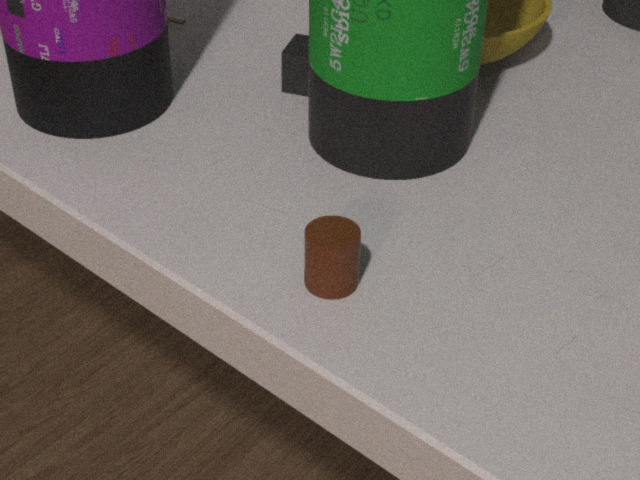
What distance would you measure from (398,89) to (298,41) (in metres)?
0.101

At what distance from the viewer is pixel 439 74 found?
1.358 ft

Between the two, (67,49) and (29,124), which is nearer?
(67,49)

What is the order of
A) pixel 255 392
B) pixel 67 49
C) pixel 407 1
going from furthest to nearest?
pixel 255 392, pixel 67 49, pixel 407 1

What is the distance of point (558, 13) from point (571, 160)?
0.154 metres

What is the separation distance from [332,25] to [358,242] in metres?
0.098

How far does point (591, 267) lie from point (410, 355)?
0.296ft

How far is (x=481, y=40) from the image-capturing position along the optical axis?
42.7 cm

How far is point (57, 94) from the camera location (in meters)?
0.452

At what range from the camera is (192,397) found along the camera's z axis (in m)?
1.361

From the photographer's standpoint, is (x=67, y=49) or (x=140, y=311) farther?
(x=140, y=311)

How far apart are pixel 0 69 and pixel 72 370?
939 millimetres

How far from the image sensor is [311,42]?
43.2cm

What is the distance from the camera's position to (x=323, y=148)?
451 millimetres

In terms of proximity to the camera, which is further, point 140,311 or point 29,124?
point 140,311

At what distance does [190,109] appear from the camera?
48.7cm

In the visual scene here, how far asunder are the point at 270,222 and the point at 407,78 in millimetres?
82

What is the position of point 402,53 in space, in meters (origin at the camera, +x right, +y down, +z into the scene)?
(0.033, -0.075, 0.404)

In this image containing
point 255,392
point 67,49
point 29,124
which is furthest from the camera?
point 255,392

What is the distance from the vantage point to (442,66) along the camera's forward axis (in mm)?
412

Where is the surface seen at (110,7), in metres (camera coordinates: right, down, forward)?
(-0.090, -0.100, 0.430)

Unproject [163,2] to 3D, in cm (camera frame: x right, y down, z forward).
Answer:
(-7.2, -10.9, 46.1)

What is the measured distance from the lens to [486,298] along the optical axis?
382 mm
